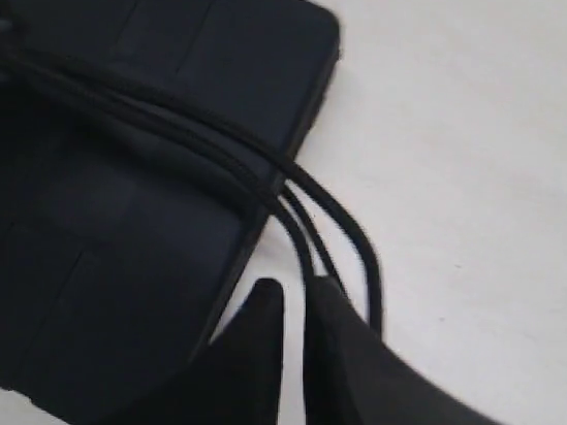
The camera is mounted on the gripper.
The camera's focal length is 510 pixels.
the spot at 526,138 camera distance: 0.359 metres
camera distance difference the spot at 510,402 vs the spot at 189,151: 0.051 metres
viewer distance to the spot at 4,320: 0.253 metres
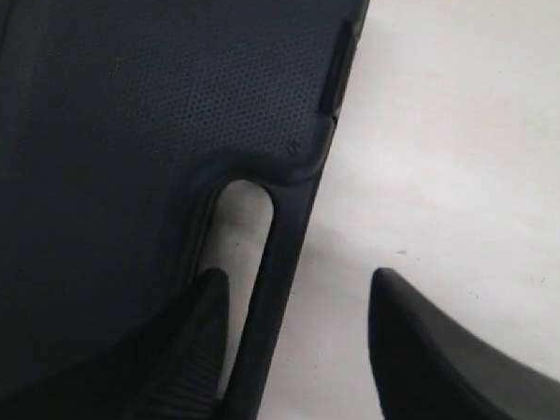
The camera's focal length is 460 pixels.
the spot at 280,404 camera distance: 0.220 metres
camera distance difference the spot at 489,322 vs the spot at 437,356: 0.142 metres
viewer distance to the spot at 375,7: 0.212 metres
